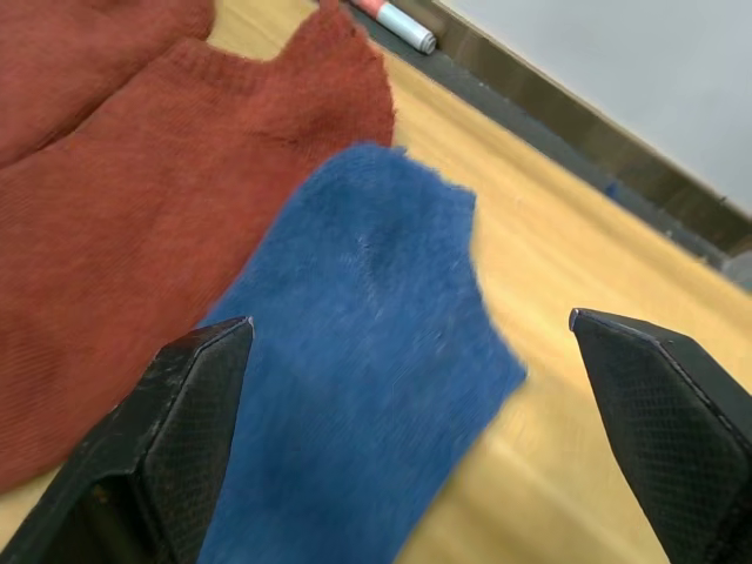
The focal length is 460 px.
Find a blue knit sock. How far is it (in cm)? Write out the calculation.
Pixel: (380, 373)
Edge pixels: (223, 299), (456, 462)
Span in the image = √((456 - 223)² + (462 - 299)²) = 284 px
Real span ≈ 7.5 cm
Depth = focal length · real span / span in the image = 460 · 7.5 / 284 = 12.1 cm
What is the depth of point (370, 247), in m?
0.137
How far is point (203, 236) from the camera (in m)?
0.133
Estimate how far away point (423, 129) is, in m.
0.161
